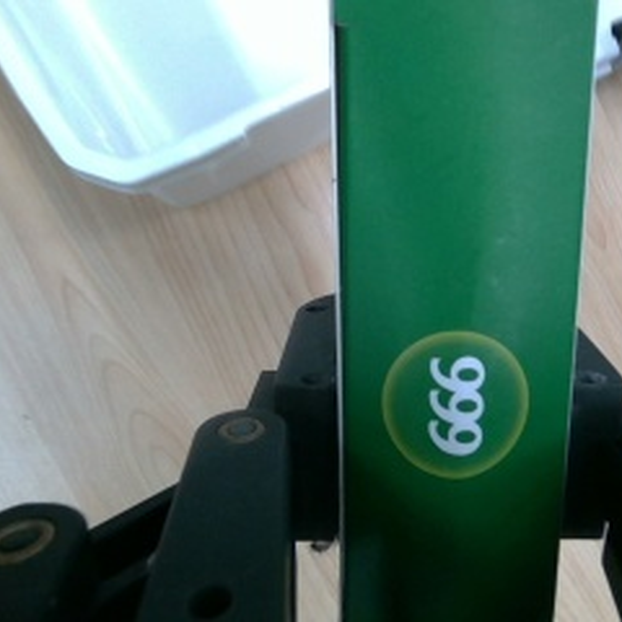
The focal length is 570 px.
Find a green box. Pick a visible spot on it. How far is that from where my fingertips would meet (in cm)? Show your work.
Where the fingertips would meet: at (424, 343), depth ≈ 11.2 cm
Green box: at (462, 71), depth ≈ 6.3 cm
Ahead = object depth − fingertip depth = 6.3 − 11.2 = -4.9 cm
Right of the fingertips ≈ 0.0 cm
Down from the fingertips ≈ -3.3 cm
Straight-line distance = √(ahead² + right² + down²) = √((-4.9)² + 0.0² + (-3.3)²) = 5.9 cm
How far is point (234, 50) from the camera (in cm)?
29.7
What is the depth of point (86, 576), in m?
0.06
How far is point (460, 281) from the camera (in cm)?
6.7
